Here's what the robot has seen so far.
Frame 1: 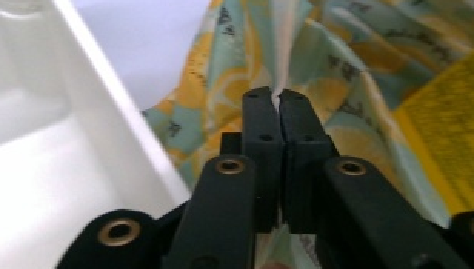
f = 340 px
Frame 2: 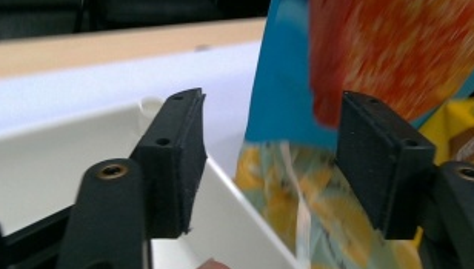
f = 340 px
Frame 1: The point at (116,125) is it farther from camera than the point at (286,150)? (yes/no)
yes
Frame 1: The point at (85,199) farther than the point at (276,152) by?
approximately 0.078 metres
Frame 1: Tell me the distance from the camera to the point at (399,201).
approximately 0.060 metres
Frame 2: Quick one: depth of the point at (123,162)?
approximately 0.076 metres
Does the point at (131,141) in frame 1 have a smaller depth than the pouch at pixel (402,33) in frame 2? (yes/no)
yes
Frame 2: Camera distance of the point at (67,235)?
approximately 0.057 metres
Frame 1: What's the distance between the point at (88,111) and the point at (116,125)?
approximately 0.040 metres
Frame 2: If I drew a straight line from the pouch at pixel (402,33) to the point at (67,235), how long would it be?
approximately 0.145 metres
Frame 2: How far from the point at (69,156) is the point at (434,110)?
approximately 0.208 metres
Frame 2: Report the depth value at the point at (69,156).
approximately 0.209 metres
